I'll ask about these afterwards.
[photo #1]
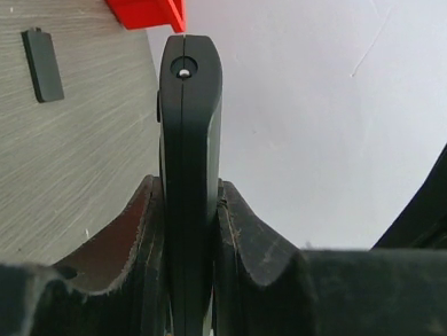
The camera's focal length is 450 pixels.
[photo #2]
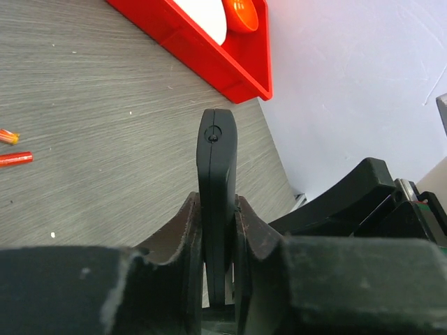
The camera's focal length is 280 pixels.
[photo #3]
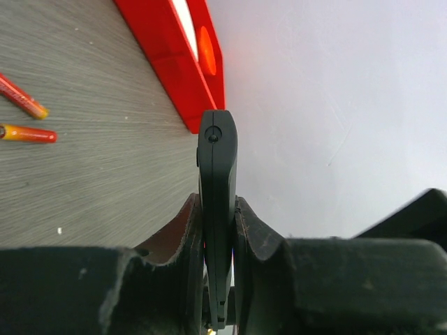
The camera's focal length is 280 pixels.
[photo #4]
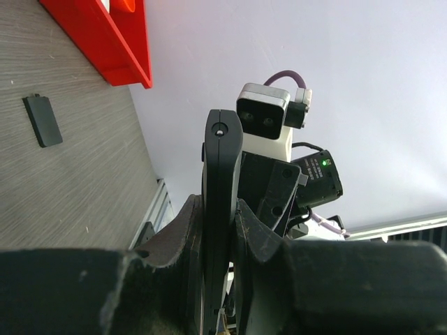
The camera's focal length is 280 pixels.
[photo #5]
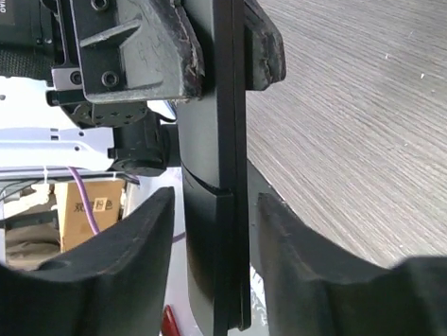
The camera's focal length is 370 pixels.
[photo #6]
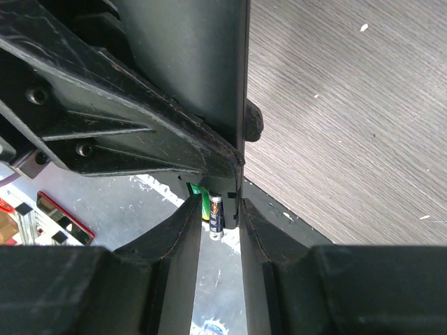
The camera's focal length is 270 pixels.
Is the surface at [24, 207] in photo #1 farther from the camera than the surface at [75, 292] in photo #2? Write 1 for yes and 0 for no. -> 1
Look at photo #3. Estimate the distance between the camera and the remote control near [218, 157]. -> ~3.6 in
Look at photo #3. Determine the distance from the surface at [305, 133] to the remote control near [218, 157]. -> ~26.6 in
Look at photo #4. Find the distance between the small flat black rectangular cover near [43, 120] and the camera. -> ~12.2 in
